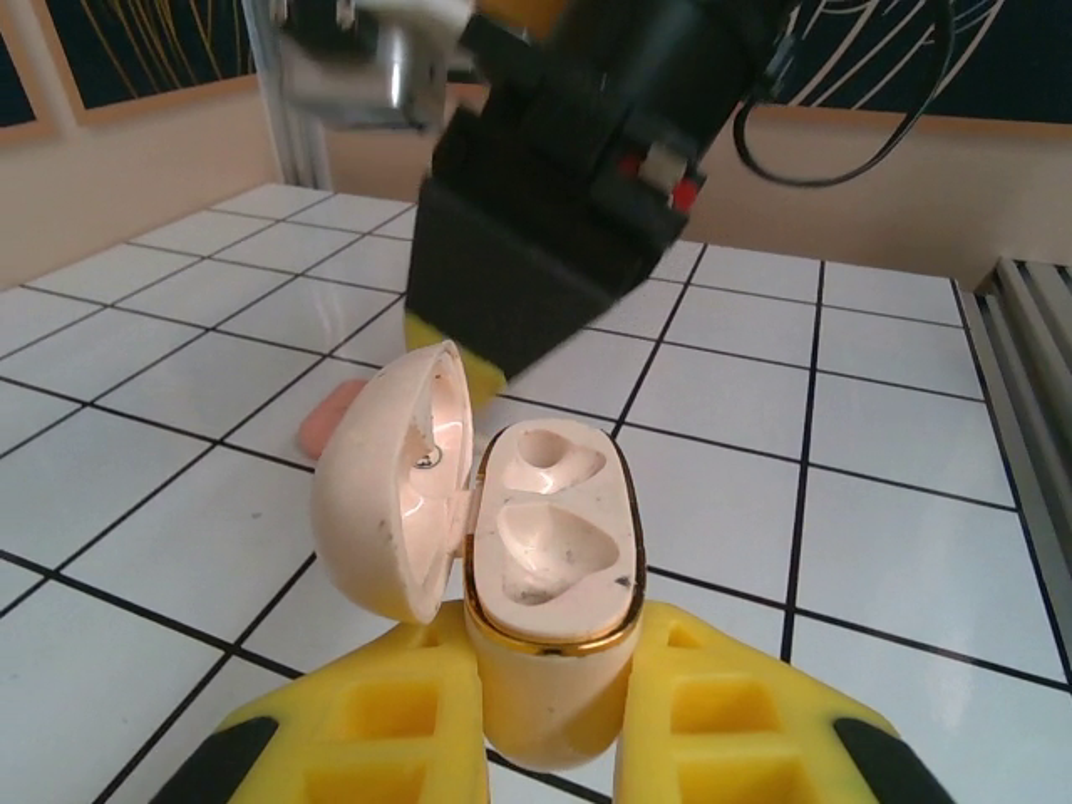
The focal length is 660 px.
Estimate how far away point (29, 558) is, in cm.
29.4
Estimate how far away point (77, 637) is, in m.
0.26
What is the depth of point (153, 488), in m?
0.33
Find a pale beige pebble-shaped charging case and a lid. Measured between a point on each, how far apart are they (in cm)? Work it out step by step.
Pale beige pebble-shaped charging case: at (545, 528), depth ~ 8.2 cm
Lid: at (396, 461), depth ~ 7.2 cm
Gap across the image ~ 1.9 cm
Depth gap = 8.2 - 7.2 = 1.0 cm
Straight-line distance = sqrt(gap across the image**2 + depth gap**2) = sqrt(1.9**2 + 1.0**2) = 2.1 cm
